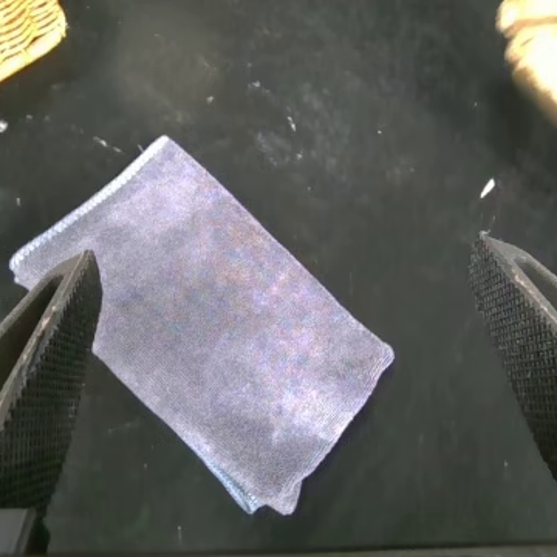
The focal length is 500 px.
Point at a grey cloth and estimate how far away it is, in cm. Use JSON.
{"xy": [231, 342], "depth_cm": 25.4}
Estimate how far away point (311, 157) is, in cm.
32.2
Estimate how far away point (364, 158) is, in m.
0.33
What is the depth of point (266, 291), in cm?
27.0
